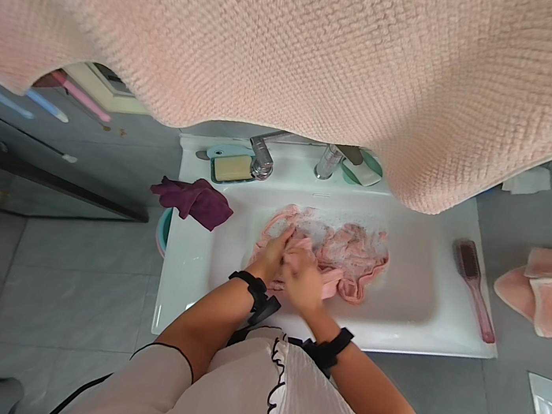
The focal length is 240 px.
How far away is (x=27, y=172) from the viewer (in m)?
0.812

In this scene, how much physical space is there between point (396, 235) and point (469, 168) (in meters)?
0.524

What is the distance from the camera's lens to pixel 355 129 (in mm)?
312

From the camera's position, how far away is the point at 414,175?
31.4 centimetres

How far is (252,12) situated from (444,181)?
266 millimetres

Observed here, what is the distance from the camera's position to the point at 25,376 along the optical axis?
1088mm

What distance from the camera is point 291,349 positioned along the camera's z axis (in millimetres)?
391

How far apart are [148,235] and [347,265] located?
1084 millimetres

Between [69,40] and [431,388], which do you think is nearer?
[69,40]

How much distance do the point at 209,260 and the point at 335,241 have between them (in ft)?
1.234

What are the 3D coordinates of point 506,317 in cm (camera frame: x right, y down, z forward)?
(52.4, 25.0, 55.6)

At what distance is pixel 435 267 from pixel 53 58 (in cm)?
81.0

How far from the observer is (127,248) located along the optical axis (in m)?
1.294

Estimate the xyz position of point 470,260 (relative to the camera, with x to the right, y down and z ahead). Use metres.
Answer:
(0.473, 0.129, 0.593)

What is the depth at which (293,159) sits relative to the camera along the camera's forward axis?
2.252 ft

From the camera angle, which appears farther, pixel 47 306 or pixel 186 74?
pixel 47 306

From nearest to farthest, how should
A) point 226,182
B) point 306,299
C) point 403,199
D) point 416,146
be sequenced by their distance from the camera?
1. point 416,146
2. point 403,199
3. point 306,299
4. point 226,182

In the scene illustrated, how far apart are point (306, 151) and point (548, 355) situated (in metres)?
0.650

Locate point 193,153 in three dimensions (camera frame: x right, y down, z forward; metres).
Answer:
(-0.226, -0.145, 0.670)

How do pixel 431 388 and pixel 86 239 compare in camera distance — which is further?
pixel 86 239

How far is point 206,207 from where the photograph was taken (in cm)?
61.3

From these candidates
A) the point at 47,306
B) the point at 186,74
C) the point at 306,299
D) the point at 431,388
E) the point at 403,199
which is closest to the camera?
the point at 186,74

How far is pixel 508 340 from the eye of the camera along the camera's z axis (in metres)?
0.547
